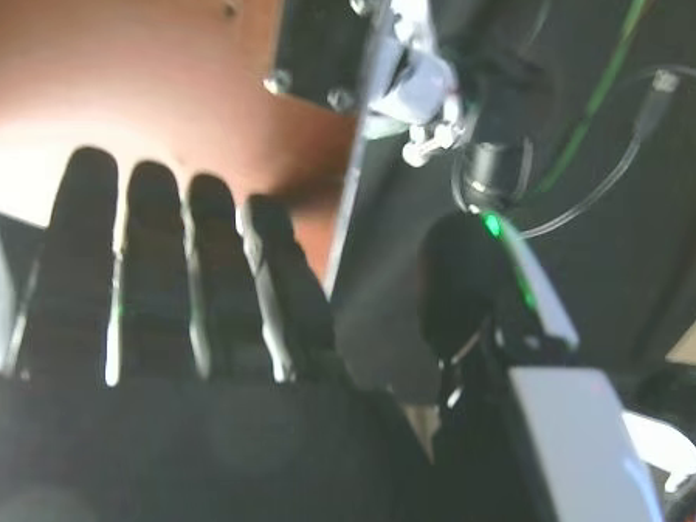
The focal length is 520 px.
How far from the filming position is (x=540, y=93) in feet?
1.37

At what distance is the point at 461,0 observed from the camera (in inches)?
28.05

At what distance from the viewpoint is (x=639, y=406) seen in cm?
48.3

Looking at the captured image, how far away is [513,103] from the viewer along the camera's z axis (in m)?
0.41
